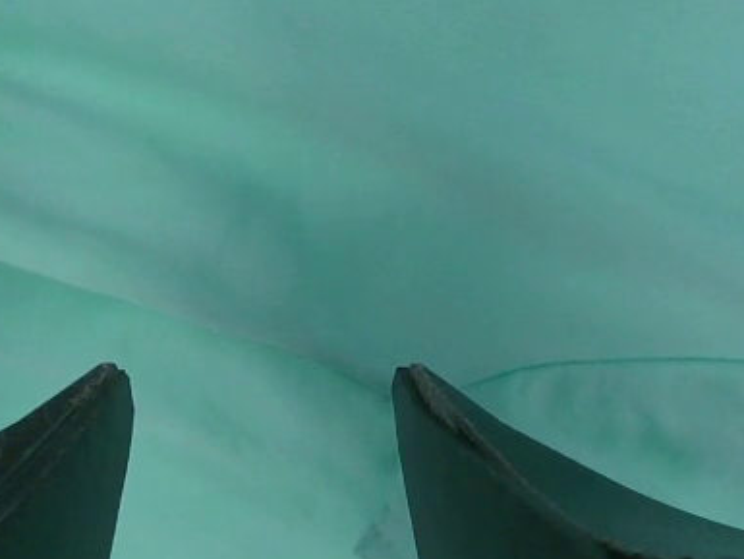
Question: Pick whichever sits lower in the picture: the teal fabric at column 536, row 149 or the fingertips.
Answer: the fingertips

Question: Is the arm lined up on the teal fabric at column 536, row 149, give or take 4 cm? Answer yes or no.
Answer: no

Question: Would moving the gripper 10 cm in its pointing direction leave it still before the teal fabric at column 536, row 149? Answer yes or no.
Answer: no

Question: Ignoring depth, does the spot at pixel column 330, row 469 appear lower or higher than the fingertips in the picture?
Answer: lower

